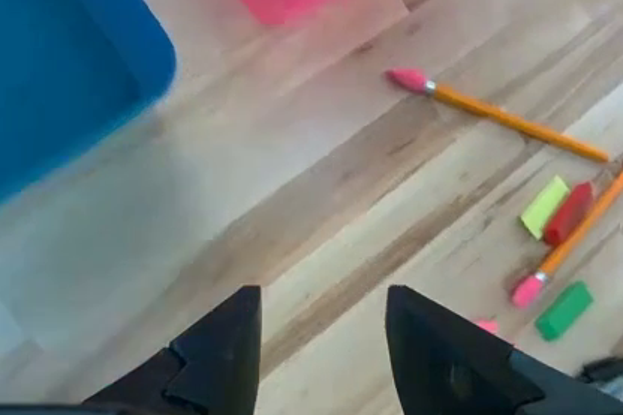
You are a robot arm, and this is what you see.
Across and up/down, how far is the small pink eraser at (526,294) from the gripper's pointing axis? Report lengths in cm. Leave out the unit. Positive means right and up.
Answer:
[15.6, -10.4]
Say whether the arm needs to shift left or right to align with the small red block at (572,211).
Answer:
right
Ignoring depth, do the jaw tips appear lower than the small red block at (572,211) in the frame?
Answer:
yes
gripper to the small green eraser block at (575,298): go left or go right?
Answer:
right
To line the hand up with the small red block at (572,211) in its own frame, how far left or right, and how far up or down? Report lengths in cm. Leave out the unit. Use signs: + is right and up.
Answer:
[19.3, -5.2]
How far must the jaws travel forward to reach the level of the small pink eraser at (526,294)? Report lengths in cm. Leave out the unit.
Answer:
20.5
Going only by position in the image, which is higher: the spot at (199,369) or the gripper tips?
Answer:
the gripper tips
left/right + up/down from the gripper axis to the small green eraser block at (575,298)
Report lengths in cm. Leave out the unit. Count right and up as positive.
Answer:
[20.2, -11.7]
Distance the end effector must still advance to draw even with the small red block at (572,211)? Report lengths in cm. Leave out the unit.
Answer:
23.1
